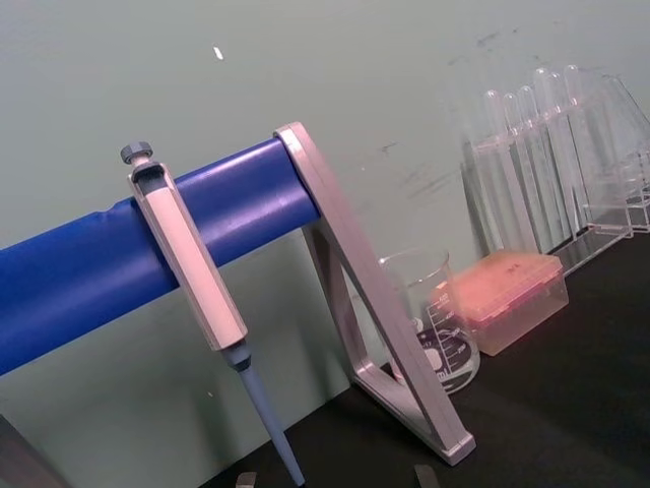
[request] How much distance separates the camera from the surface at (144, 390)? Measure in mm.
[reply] 395
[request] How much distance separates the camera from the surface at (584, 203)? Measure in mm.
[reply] 577
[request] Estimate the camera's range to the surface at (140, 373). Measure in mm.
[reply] 392
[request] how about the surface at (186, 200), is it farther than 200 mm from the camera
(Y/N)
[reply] Y
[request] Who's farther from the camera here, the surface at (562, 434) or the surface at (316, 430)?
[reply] surface at (316, 430)
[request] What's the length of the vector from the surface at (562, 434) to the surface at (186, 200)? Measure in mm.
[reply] 333
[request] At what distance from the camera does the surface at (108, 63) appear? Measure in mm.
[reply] 367
